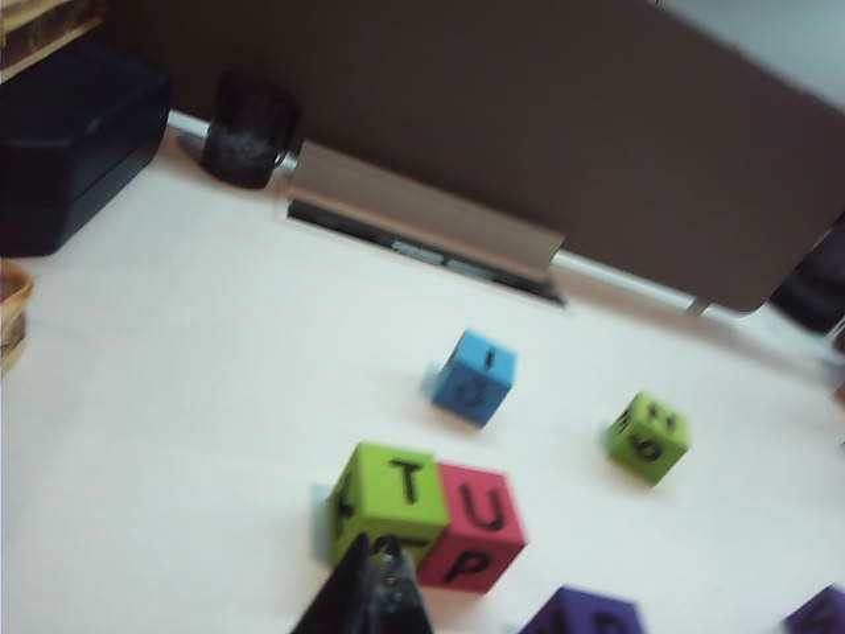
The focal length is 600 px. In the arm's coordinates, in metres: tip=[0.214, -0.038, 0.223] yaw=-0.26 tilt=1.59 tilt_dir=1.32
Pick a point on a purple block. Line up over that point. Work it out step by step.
Purple block: at (573, 610)
Where the gripper would land: below the picture
Offset right in the picture ~ 0.153 m
Offset up in the picture ~ 0.145 m
Picture right, in the arm's axes = (cos(yaw), sin(yaw)) = (cos(-0.26), sin(-0.26)) = (0.966, -0.257)
Picture up, in the arm's axes = (-sin(yaw), cos(yaw)) = (0.257, 0.966)
Move = offset right * picture right + offset up * picture up = 0.153 * (0.966, -0.257) + 0.145 * (0.257, 0.966) = (0.185, 0.101) m
New position = tip + move = (0.214, -0.038) + (0.185, 0.101) = (0.399, 0.063) m
Length of the move = sqrt(0.185**2 + 0.101**2) = 0.211 m
Lined up before the move (within 0.02 m)? 0.211 >= 0.02, so no
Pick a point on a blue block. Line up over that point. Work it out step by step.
Blue block: at (477, 377)
Where the gripper would land: below the picture
Offset right in the picture ~ 0.106 m
Offset up in the picture ~ 0.331 m
Picture right, in the arm's axes = (cos(yaw), sin(yaw)) = (cos(-0.26), sin(-0.26)) = (0.966, -0.257)
Picture up, in the arm's axes = (-sin(yaw), cos(yaw)) = (0.257, 0.966)
Move = offset right * picture right + offset up * picture up = 0.106 * (0.966, -0.257) + 0.331 * (0.257, 0.966) = (0.187, 0.293) m
New position = tip + move = (0.214, -0.038) + (0.187, 0.293) = (0.401, 0.255) m
Length of the move = sqrt(0.187**2 + 0.293**2) = 0.348 m
Lined up before the move (within 0.02 m)? 0.348 >= 0.02, so no
